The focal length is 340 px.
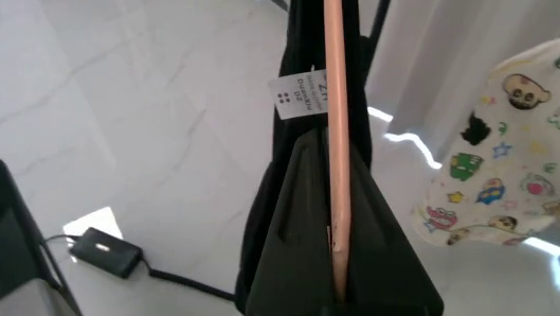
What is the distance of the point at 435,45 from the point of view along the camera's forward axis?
119.2 cm

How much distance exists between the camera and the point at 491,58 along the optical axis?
1.051 m

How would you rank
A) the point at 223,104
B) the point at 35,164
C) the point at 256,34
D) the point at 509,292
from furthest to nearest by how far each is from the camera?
the point at 256,34 → the point at 223,104 → the point at 35,164 → the point at 509,292

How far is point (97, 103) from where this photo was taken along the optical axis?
5.021 ft

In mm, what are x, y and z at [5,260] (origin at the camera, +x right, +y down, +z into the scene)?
(-290, 108, 372)

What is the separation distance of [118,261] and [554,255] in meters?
1.430

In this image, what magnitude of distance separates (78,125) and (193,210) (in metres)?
0.646

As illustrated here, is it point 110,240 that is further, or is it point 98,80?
point 98,80

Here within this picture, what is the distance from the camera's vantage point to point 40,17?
191.4 centimetres

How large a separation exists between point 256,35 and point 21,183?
1.292 m

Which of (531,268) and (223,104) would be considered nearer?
(531,268)

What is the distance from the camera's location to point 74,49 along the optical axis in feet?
5.751

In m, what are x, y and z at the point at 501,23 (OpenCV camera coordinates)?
(0.671, -0.405, 0.983)

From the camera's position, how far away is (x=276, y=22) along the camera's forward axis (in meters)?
1.984

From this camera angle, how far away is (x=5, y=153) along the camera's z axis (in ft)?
4.417

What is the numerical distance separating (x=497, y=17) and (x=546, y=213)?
2.396ft

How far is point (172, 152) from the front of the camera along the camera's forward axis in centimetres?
139.8

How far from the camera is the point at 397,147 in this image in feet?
4.700

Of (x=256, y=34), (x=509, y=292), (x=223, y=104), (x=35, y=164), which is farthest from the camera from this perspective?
(x=256, y=34)

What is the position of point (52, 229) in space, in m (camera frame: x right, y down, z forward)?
(-0.756, 0.238, 1.164)

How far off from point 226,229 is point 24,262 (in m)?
0.856

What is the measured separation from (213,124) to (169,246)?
55.9cm

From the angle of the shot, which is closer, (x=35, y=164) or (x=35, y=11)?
(x=35, y=164)
